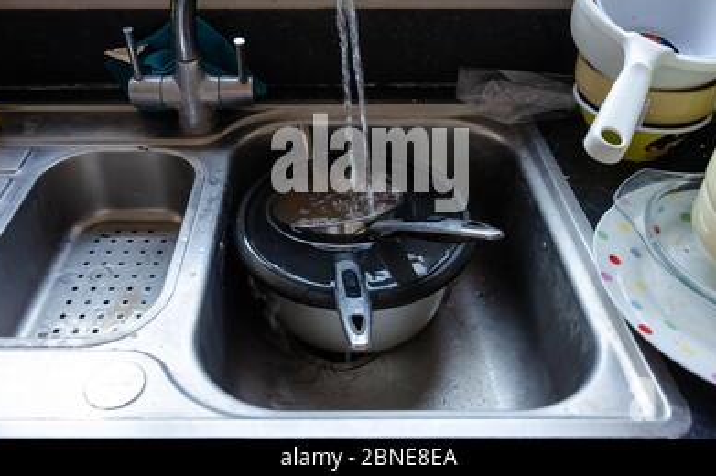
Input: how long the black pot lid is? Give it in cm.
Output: 21.0
